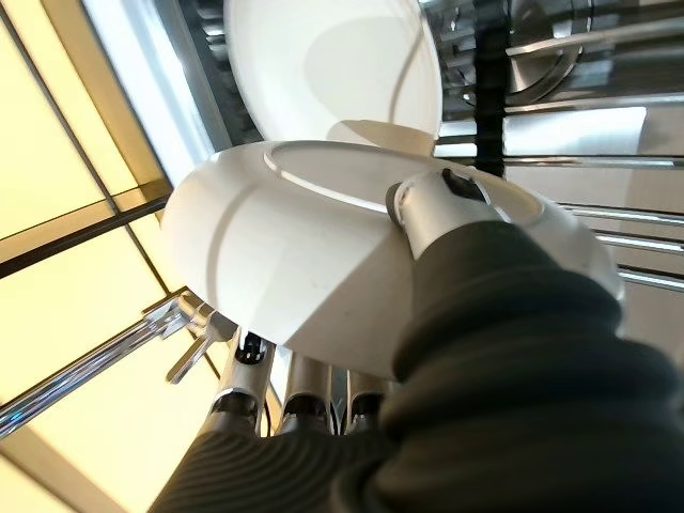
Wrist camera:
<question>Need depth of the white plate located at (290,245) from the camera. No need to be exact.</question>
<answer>0.09 m.</answer>
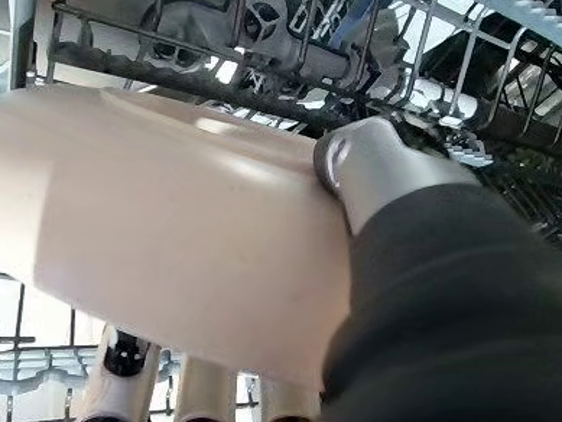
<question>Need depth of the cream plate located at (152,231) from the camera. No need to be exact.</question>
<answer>0.09 m.</answer>
